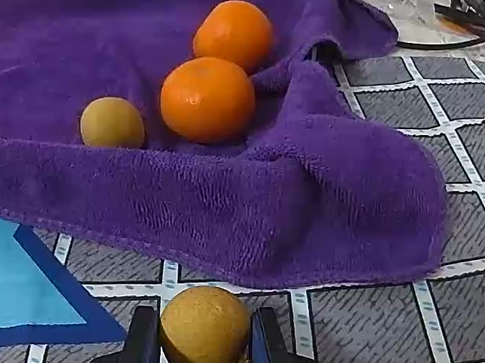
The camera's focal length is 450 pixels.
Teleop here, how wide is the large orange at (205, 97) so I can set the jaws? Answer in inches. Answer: Around 1.6 in, I'd say.
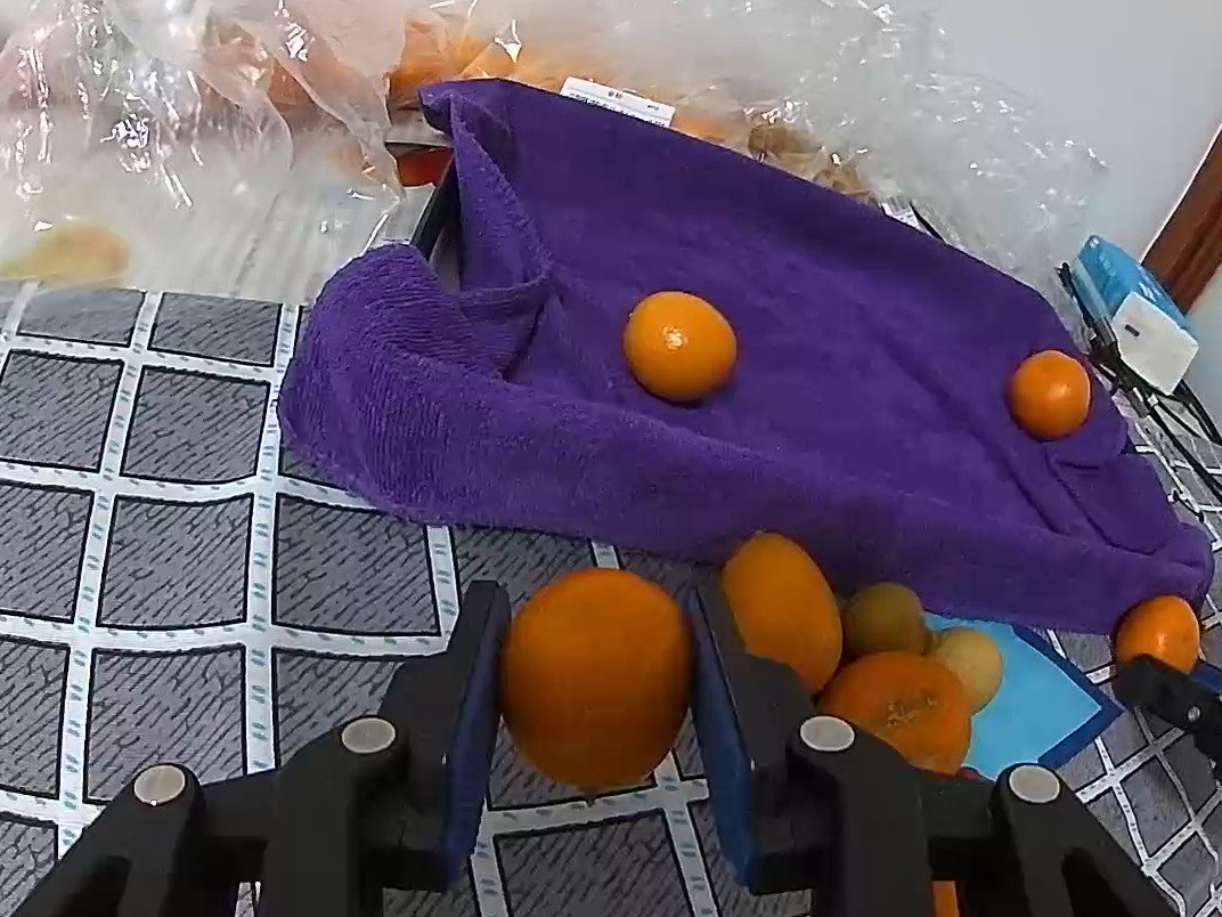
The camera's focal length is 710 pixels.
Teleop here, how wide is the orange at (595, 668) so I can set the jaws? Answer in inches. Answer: Around 1.2 in, I'd say.
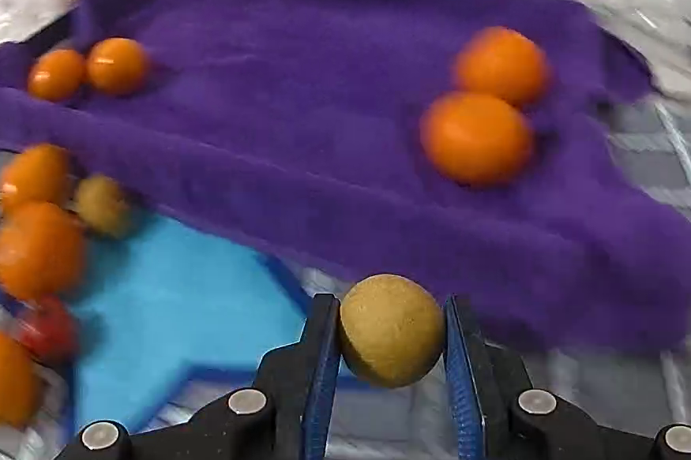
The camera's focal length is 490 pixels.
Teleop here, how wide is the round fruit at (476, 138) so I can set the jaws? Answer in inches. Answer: Around 1.8 in, I'd say.
